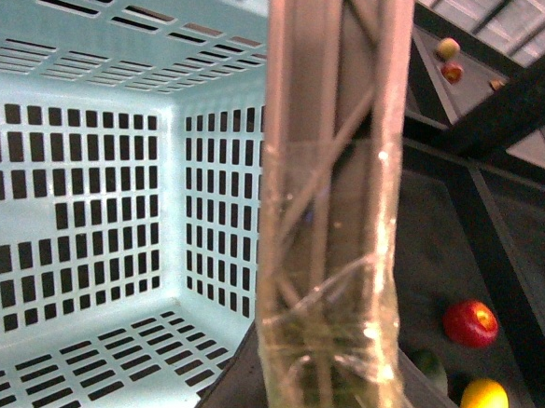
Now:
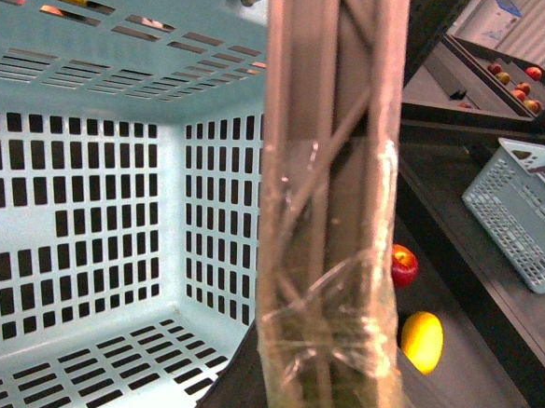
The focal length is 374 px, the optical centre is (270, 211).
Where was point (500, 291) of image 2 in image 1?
out of view
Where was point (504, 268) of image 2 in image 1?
out of view
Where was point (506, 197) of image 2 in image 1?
out of view
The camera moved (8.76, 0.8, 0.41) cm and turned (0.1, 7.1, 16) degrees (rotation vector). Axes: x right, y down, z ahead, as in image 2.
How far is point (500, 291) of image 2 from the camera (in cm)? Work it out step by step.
Match in image 1: out of view, so can't triangulate
Depth ≈ 75.9 cm
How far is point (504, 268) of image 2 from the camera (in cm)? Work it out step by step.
Match in image 1: out of view, so can't triangulate
Depth ≈ 94.7 cm
